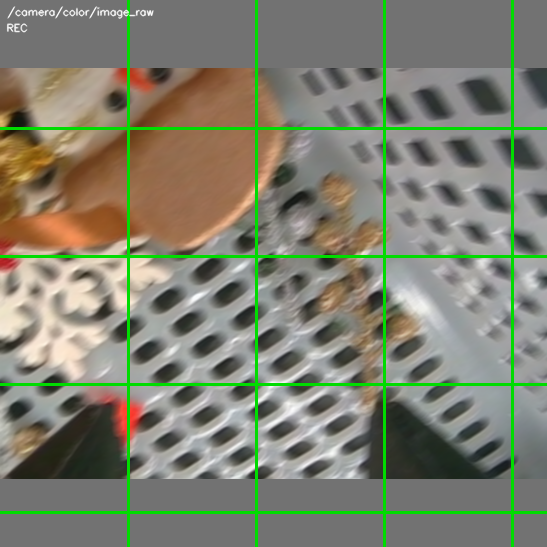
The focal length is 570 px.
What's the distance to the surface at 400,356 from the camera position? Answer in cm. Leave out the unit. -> 18.1
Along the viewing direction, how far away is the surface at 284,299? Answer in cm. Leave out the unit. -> 17.2
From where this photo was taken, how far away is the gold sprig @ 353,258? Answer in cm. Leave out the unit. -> 15.4
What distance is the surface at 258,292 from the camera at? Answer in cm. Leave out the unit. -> 17.0
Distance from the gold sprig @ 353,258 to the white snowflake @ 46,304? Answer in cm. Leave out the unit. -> 8.9
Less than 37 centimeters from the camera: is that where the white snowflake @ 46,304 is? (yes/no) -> yes
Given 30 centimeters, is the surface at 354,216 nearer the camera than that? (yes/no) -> yes
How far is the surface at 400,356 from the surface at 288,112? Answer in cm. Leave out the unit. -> 8.3
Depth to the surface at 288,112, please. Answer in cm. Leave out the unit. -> 14.6
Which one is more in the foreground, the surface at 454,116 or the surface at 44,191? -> surface at 454,116
